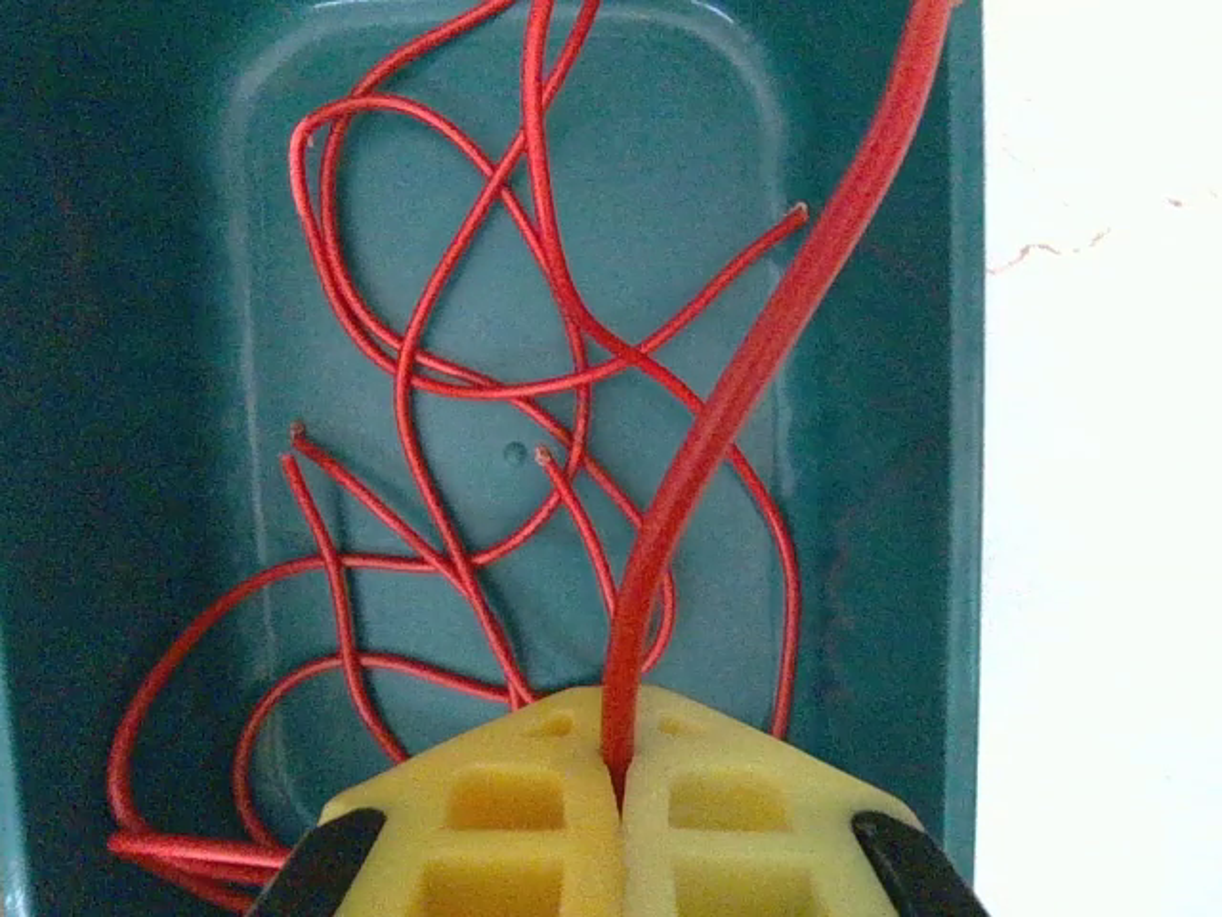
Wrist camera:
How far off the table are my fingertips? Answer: 0.092 m
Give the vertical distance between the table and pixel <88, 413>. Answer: 0.041 m
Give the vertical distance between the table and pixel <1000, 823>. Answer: 0.000 m
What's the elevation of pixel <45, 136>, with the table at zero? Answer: 0.047 m
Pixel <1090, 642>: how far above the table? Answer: 0.000 m
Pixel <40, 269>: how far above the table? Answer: 0.050 m
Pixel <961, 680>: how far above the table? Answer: 0.064 m
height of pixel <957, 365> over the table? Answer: 0.064 m
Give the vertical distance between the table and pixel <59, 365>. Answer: 0.047 m
